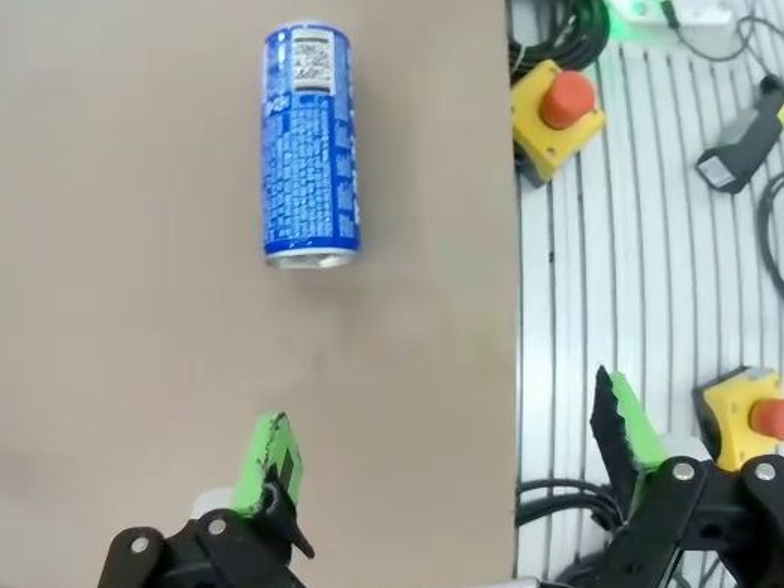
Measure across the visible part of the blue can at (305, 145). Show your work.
True size ≈ 5.0 cm
Edges: (261, 146), (356, 144)
Apparent size = √((356 - 261)² + (146 - 144)²) = 95 px
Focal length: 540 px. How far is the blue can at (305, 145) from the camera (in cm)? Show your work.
Depth = focal length × true size / apparent size = 540 × 5.0 / 95 = 28.4 cm
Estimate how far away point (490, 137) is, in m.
0.335
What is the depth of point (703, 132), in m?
0.501
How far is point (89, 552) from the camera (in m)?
0.270
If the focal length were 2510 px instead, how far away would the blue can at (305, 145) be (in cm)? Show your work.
Depth = focal length × true size / apparent size = 2510 × 5.0 / 95 = 132.1 cm
